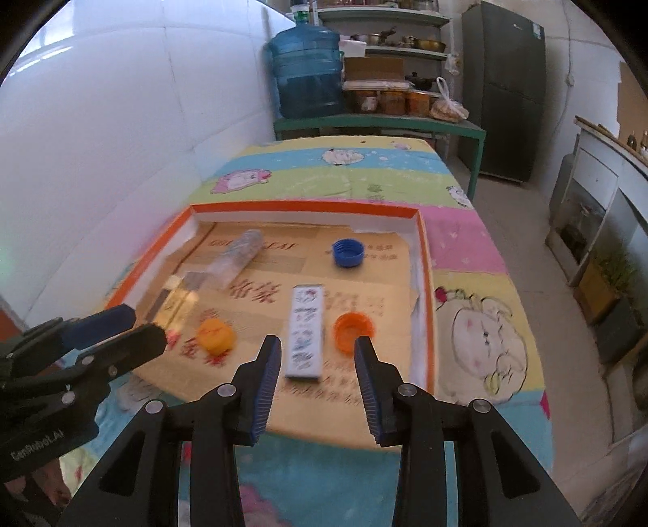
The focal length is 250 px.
Distance from camera to the Hello Kitty box @ column 306, row 330 minus distance to pixel column 433, row 370: what is it, in cm? No need to be exact. Tell me briefly.

Something like 5 cm.

please estimate depth for pixel column 208, row 322
In cm, please. No need to be exact. Tell me briefly.

Depth: 19 cm.

how far apart pixel column 433, row 370 and pixel column 501, row 164
In cm, please. No need to be exact. Tell me briefly.

Close to 207 cm.

Estimate how far from the lens pixel column 348, row 175 is. In cm, please. No need to be exact. Tell me briefly.

Approximately 39 cm.

Estimate the distance that separates pixel column 348, row 175 and the Hello Kitty box @ column 306, row 330. In cm, please. No need to be exact. Answer in a sentence.

I'd say 30 cm.

Check if pixel column 280, row 161 is closer to camera than pixel column 531, row 324. Reply YES or NO.

YES.

Does pixel column 135, row 366 appear closer to the camera than pixel column 501, row 164 in this picture? Reply YES or NO.

YES.

Calculate the distance from pixel column 135, row 366 to pixel column 531, row 324. In cm, please. No need to be exact. Answer in a sentence.

That's roughly 110 cm.

